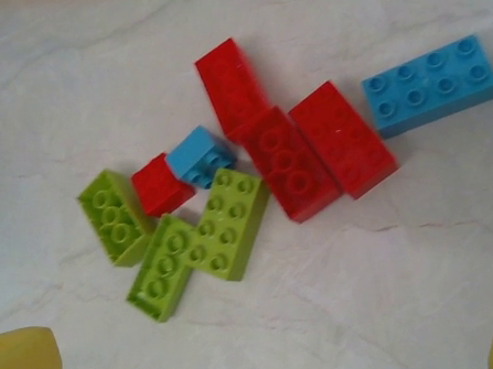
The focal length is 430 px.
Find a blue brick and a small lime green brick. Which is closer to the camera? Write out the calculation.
Blue brick: at (451, 78), depth ~ 22.1 cm
Small lime green brick: at (162, 279), depth ~ 28.4 cm
Comparison: 22.1 < 28.4
Closer to the camera: blue brick
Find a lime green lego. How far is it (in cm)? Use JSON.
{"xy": [122, 227], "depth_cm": 29.2}
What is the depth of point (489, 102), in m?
0.233
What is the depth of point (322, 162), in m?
0.246
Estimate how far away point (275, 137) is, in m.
0.260
